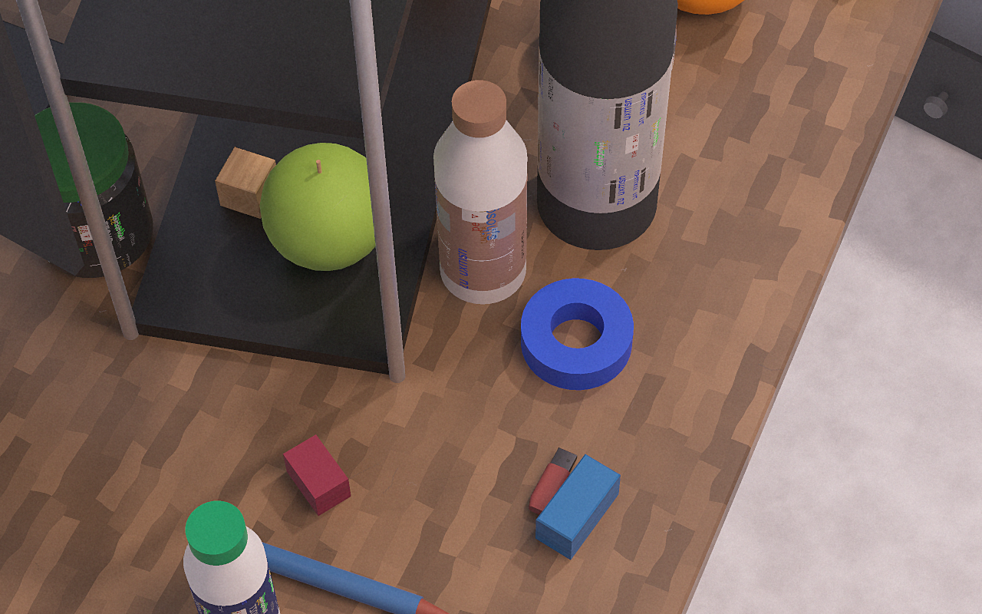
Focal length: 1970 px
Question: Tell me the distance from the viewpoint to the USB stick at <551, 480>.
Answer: 112.7 cm

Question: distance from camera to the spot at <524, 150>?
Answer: 111.7 cm

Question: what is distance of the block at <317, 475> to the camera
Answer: 111.6 cm

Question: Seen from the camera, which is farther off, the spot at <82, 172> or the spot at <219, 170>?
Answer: The spot at <219, 170>

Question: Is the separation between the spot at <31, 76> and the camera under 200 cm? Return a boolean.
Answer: True

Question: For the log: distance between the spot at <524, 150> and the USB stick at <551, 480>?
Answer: 18.9 cm

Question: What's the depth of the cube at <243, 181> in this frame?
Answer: 120.3 cm

